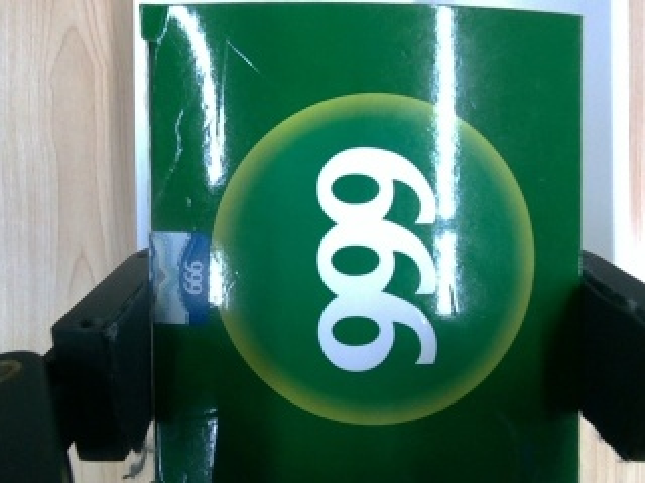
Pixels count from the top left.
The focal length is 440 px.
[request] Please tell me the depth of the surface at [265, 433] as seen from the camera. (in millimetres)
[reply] Looks like 78 millimetres.
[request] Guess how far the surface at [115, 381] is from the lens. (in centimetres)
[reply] Roughly 6.6 centimetres.
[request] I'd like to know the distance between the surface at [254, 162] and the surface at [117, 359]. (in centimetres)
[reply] approx 3.8 centimetres
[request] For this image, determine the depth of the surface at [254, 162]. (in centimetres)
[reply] I'd estimate 7.5 centimetres.
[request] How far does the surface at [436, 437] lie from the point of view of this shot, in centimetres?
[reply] Approximately 7.9 centimetres.
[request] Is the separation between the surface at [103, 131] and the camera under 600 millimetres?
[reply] yes
